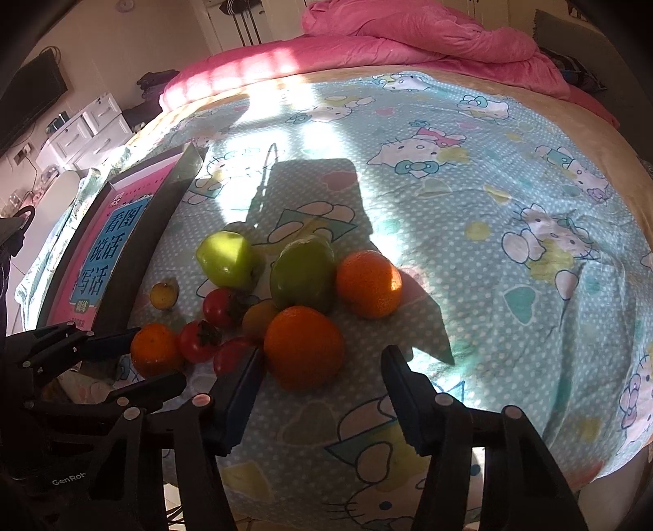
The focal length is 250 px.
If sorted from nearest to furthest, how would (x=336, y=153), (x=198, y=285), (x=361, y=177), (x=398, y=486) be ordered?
1. (x=398, y=486)
2. (x=198, y=285)
3. (x=361, y=177)
4. (x=336, y=153)

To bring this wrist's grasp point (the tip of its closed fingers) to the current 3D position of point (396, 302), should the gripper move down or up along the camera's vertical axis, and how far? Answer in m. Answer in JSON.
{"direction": "up", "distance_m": 0.028}

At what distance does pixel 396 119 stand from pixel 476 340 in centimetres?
27.5

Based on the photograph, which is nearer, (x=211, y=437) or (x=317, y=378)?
(x=211, y=437)

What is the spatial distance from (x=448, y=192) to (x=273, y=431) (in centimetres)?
20.8

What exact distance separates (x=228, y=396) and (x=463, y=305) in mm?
126

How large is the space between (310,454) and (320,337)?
6.2 centimetres

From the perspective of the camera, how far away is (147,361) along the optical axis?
0.13 meters

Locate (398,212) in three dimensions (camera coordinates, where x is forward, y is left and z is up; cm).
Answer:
(17.5, -5.6, 5.4)

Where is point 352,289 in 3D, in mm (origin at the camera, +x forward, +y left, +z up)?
(128, -15, -2)

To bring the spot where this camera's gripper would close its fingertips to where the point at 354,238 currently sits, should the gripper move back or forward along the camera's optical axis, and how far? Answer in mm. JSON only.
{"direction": "forward", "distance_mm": 43}

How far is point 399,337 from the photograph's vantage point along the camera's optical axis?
0.13 meters

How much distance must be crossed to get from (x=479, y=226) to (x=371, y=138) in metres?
0.16

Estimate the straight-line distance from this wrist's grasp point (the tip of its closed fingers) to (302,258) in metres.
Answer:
0.05

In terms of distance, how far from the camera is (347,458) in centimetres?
10.2

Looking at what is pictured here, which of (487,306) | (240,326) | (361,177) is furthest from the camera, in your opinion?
(361,177)

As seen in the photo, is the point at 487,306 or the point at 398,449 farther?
the point at 487,306

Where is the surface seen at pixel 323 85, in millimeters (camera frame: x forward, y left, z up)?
(364, 0, 379)

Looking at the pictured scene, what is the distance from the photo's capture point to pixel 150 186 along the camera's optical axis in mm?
275

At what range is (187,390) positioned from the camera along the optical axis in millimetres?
138

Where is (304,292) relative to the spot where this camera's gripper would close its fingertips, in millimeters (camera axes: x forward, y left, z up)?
(5, 11, 33)

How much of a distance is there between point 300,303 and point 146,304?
152 millimetres

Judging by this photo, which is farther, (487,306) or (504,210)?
(504,210)

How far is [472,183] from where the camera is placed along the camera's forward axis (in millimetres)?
175

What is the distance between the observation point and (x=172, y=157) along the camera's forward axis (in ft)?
0.89

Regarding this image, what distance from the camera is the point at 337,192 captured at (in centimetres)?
20.0

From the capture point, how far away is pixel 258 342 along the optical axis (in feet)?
0.44
